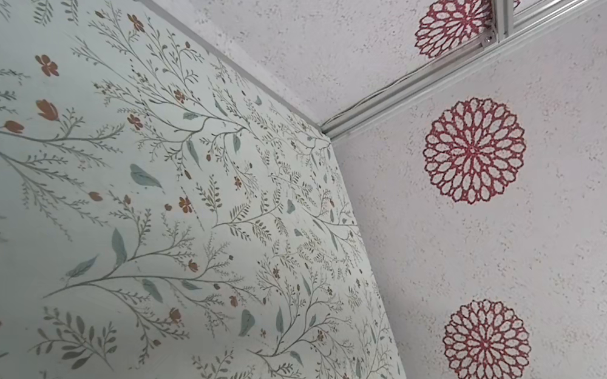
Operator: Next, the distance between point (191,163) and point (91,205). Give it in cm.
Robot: 13.6
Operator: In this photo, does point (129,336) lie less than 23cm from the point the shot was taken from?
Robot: nope
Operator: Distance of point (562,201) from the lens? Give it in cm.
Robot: 71.8
